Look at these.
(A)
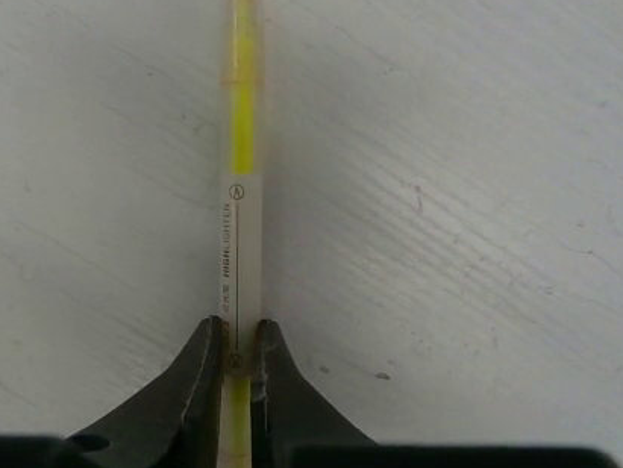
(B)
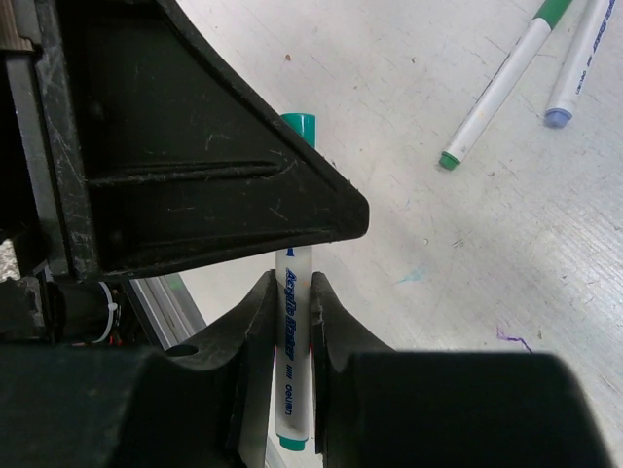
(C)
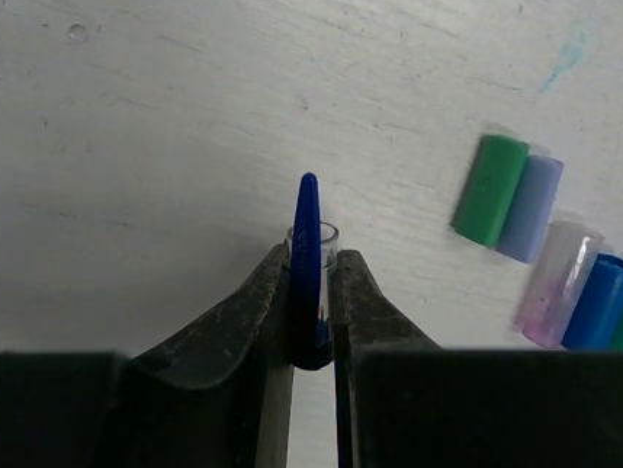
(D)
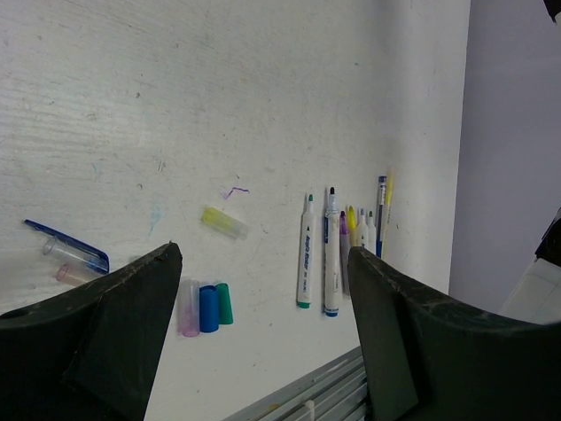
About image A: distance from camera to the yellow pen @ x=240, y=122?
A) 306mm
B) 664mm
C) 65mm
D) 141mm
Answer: D
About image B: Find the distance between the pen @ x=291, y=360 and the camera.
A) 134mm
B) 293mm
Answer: A
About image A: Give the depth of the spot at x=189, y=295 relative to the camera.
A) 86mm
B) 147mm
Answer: B
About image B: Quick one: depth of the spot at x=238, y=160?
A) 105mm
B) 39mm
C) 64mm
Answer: A
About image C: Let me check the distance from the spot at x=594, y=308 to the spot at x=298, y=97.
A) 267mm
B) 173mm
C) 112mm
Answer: C
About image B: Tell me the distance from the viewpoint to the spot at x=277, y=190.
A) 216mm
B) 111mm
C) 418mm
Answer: B
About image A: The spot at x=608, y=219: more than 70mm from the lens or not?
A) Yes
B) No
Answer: A
